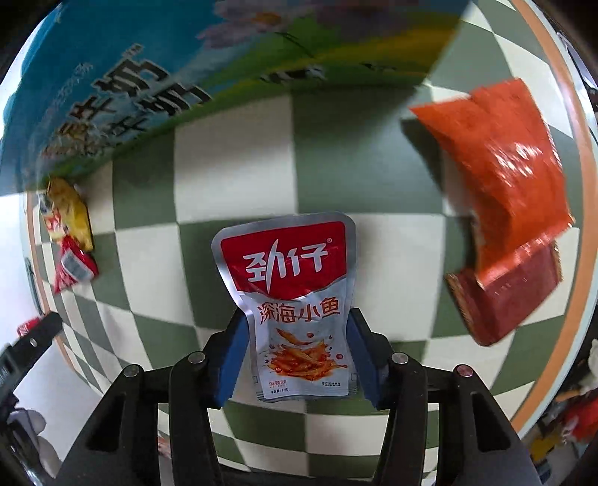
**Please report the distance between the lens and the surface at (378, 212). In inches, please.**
4.8

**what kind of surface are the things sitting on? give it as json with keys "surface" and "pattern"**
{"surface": "round-edged tabletop", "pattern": "green and white checks"}

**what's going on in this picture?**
a gripper is positioned around a small red and silver snack pouch, with a few other packets and a blue printed package nearby.

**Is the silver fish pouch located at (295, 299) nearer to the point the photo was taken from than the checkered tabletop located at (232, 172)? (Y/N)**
Y

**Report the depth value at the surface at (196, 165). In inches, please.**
5.4

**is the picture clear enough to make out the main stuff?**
yeah, it's well lit and mostly sharp, with some wide-angle distortion.

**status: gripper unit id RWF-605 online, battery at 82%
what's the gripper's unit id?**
the unit id is RWF-605.

